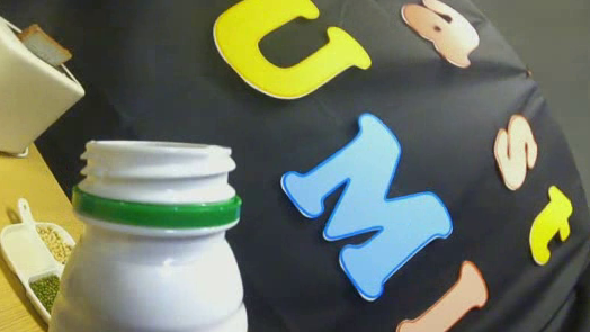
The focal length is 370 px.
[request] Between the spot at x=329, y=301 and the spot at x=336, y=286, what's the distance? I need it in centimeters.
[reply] 3.7
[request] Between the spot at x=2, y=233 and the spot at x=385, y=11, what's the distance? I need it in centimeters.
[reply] 96.0
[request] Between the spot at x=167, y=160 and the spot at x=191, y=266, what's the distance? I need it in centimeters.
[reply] 2.7
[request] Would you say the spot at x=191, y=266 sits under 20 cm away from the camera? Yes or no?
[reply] Yes.
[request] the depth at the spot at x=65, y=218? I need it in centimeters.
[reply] 50.9
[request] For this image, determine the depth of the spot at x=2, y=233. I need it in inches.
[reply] 11.5
